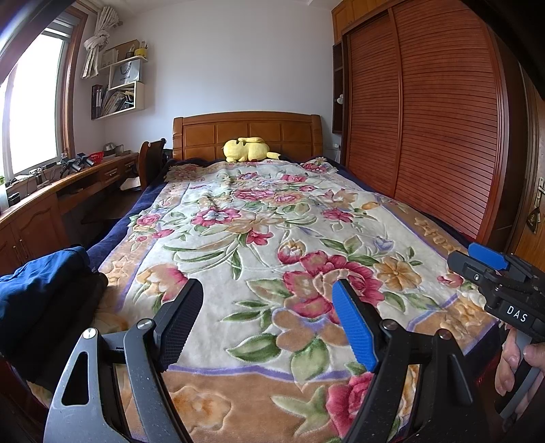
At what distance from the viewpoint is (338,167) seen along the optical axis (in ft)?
5.407

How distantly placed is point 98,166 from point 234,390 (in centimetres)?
166.2

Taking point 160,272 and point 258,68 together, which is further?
point 258,68

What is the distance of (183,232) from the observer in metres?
0.730

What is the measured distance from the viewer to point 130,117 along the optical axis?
1.545 m

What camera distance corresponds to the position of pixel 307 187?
1185mm

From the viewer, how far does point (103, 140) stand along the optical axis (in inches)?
59.61

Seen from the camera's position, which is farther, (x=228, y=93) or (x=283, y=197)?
(x=228, y=93)

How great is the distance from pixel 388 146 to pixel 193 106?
5.530ft

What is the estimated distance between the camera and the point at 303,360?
31.2 cm

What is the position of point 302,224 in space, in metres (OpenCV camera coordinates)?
(0.132, -0.021, 0.793)

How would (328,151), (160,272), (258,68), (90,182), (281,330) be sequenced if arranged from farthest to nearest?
(328,151), (258,68), (90,182), (160,272), (281,330)

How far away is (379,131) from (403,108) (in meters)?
0.287

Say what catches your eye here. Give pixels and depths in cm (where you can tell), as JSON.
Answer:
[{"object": "chair", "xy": [151, 157], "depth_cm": 120.5}, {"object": "wooden headboard", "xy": [245, 131], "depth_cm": 177.2}, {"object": "yellow plush toy", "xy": [248, 150], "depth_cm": 161.0}, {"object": "long desk", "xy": [50, 191]}, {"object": "flowered blanket", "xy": [273, 239], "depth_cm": 70.0}]

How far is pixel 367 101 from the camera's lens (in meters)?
1.213

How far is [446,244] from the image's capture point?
0.566m

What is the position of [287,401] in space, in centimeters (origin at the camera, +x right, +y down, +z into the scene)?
(2.9, 25.9, 24.0)

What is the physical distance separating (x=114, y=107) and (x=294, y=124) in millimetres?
1759
